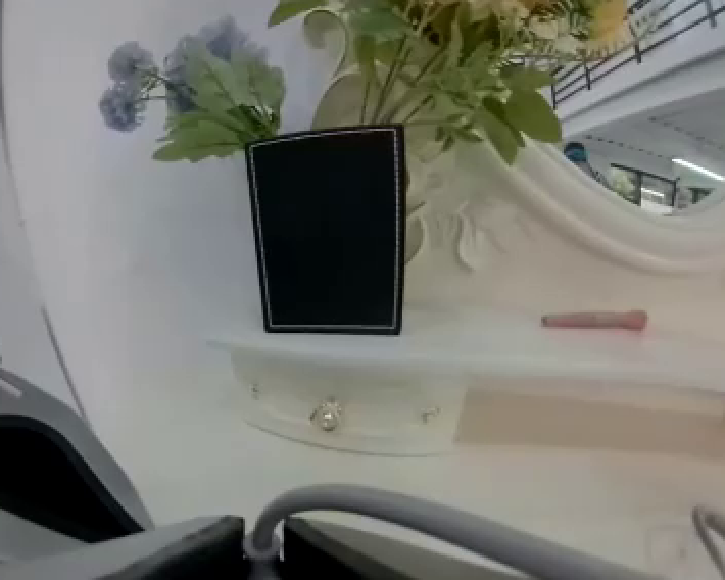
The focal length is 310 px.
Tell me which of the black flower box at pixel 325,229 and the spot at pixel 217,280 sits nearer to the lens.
the black flower box at pixel 325,229
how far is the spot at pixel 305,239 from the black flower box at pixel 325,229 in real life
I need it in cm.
1.3 centimetres
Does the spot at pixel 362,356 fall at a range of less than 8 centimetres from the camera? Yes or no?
no
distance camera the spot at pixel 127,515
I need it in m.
0.074 metres
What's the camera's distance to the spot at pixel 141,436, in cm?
20.4 centimetres
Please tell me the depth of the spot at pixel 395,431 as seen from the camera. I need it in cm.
20.4 centimetres
